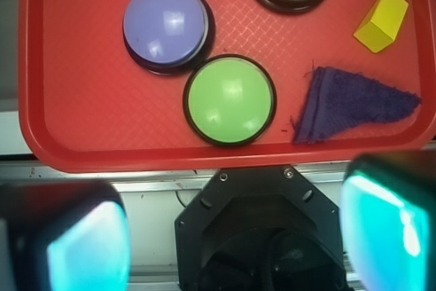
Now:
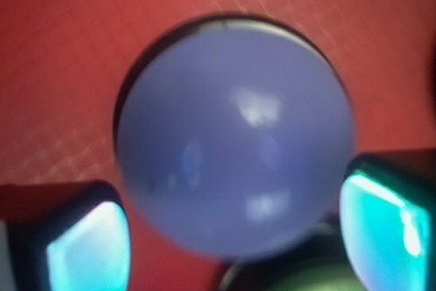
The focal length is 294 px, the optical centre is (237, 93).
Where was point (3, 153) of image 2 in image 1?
[83, 70]
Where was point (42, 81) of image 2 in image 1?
[94, 36]
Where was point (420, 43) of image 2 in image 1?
out of view
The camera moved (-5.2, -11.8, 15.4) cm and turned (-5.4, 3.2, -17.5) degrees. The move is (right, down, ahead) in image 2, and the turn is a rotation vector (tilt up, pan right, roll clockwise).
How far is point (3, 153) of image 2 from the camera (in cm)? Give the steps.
Match in image 1: (83, 70)
Lens distortion: too large to triangulate
Estimated depth ≈ 11.1 cm
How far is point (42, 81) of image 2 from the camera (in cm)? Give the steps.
Match in image 1: (94, 36)
Lens distortion: too large to triangulate
Estimated depth ≈ 11.0 cm
